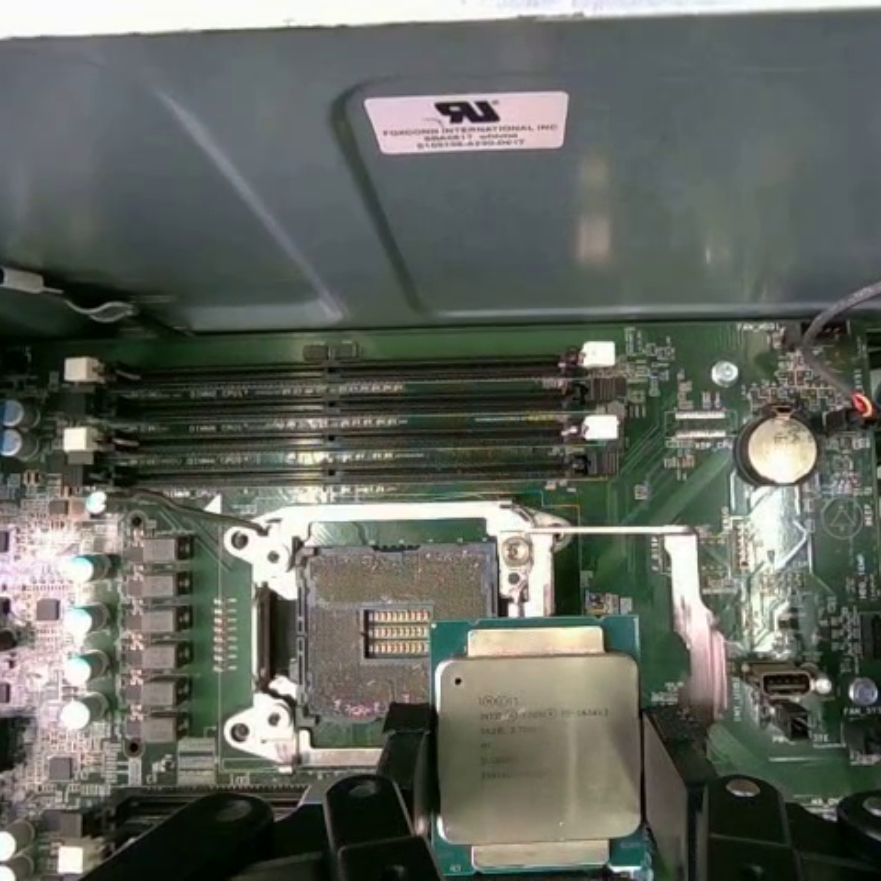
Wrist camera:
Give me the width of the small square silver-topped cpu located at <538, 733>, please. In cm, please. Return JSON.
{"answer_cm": 3.9}

